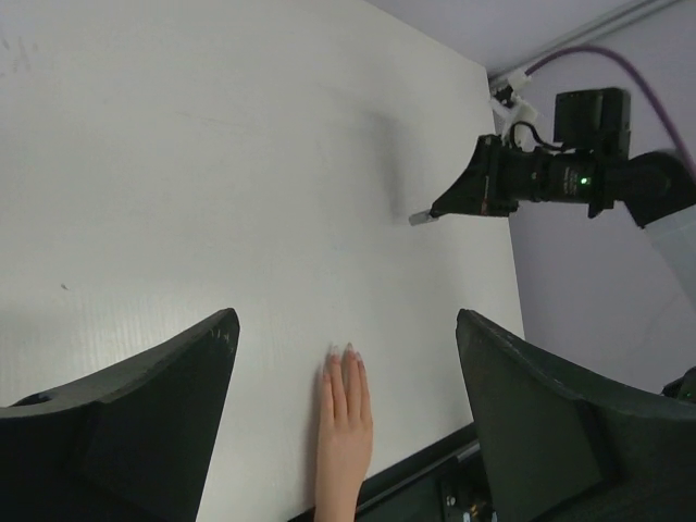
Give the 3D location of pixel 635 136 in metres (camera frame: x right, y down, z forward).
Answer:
(0.531, -0.244, 0.786)

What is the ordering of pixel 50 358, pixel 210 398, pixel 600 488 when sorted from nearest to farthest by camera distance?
pixel 600 488 → pixel 210 398 → pixel 50 358

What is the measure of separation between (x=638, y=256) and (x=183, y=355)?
2.949 ft

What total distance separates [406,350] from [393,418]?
0.320 ft

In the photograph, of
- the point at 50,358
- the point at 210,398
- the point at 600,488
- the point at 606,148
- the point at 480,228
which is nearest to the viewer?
the point at 600,488

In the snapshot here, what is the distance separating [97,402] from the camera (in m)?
0.072

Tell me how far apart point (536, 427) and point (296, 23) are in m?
0.605

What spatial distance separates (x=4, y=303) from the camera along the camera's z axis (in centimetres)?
32.4

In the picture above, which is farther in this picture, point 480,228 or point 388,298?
point 480,228

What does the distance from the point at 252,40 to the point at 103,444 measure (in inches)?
21.25

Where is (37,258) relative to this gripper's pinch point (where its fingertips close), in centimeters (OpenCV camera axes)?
(-25.1, -2.5, 19.2)

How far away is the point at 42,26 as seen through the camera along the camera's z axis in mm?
363

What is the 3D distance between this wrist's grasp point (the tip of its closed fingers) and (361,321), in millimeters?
433

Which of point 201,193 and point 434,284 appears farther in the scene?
point 434,284

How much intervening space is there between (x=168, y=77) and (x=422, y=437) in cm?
57.5

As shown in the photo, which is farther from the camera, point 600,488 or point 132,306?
point 132,306

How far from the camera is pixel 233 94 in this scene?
0.483 m

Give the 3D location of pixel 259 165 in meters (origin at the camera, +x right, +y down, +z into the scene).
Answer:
(-0.106, -0.118, 0.496)

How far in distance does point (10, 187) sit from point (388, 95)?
1.714ft

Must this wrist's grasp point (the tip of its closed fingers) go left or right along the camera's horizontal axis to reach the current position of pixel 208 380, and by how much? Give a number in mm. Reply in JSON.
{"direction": "left", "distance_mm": 39}

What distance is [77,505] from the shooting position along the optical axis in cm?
6.9

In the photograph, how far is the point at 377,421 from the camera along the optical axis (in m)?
0.578

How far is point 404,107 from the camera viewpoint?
27.67 inches

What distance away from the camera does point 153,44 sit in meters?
0.428

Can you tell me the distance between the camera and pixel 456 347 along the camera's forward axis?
723 mm

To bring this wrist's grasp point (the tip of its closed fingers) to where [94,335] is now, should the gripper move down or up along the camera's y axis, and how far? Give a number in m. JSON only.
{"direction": "down", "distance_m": 0.041}

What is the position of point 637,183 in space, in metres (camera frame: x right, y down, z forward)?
(0.287, -0.084, 0.422)
